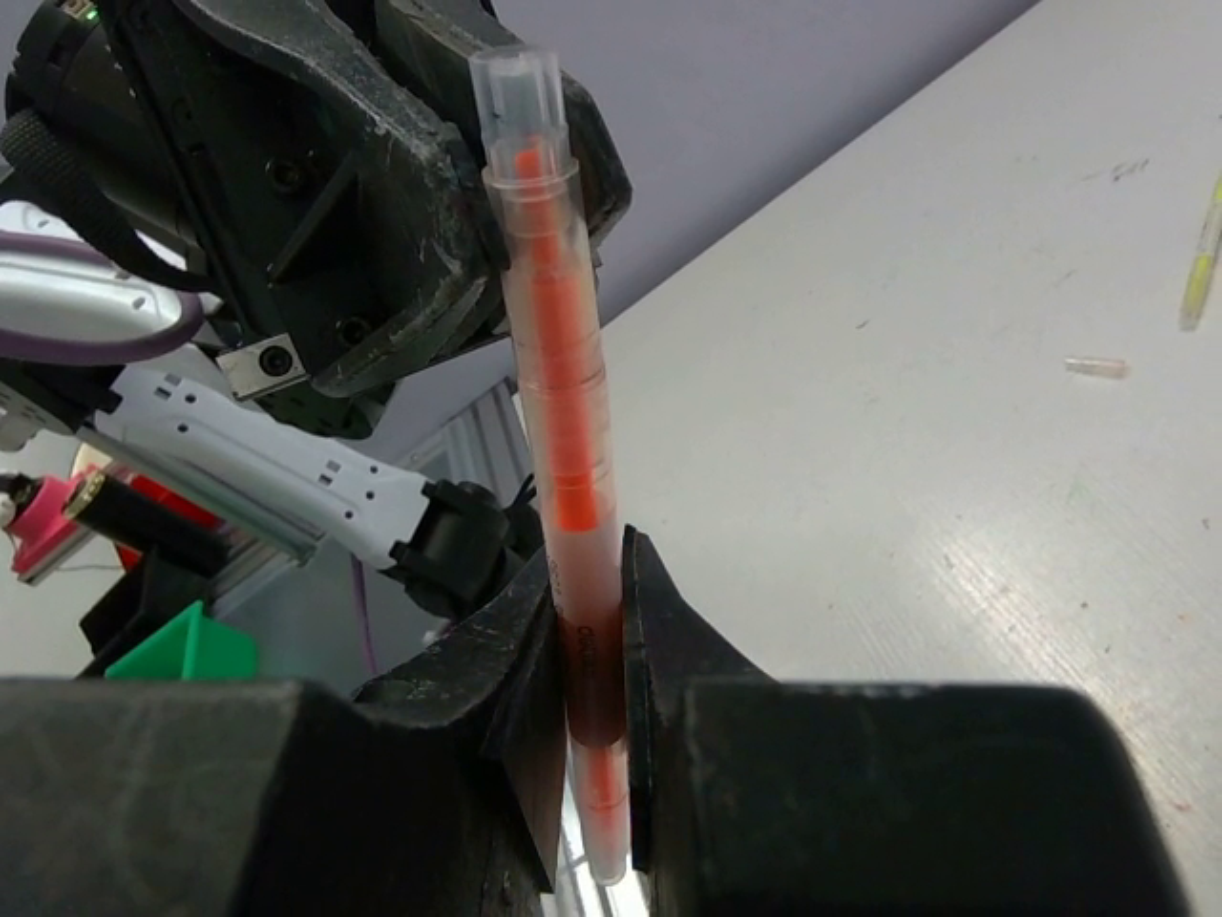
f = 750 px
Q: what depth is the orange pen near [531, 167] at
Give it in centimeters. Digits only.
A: 7.1
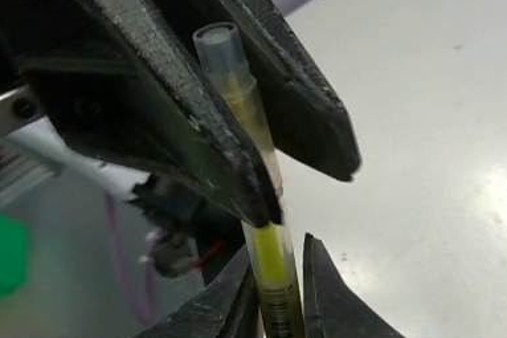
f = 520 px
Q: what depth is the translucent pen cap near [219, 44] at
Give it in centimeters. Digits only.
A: 8.5
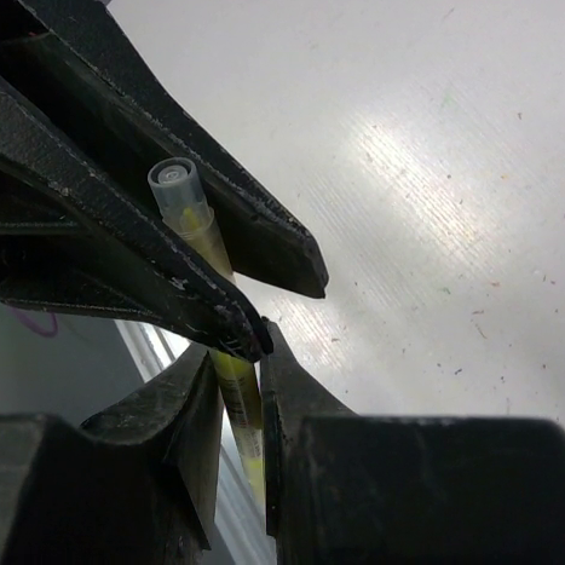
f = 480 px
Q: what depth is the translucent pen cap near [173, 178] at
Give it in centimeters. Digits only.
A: 8.5
